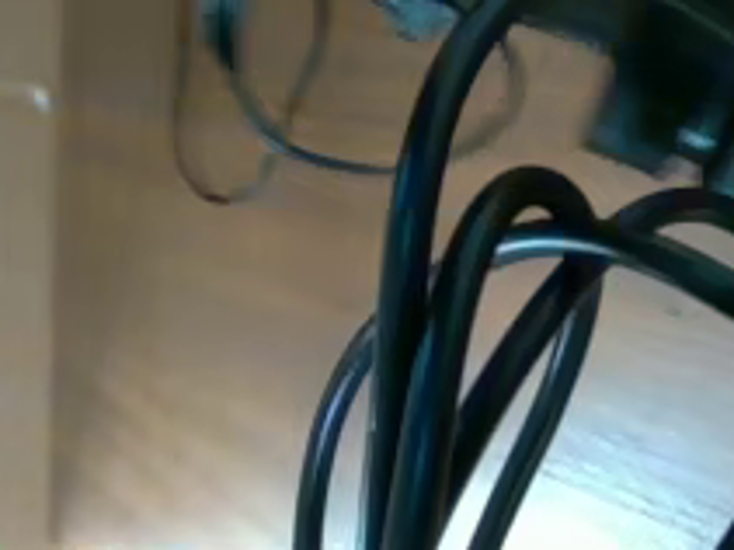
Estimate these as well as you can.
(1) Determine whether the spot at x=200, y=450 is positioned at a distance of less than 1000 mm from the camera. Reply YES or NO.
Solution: YES
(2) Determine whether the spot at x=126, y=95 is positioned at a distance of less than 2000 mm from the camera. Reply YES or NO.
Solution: YES
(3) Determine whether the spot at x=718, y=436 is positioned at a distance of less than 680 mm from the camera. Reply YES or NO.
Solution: YES
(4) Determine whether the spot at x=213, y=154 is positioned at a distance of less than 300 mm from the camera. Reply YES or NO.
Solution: NO
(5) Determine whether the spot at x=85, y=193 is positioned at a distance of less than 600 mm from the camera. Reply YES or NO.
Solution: NO
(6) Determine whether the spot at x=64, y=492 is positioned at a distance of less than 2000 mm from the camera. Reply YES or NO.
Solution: YES
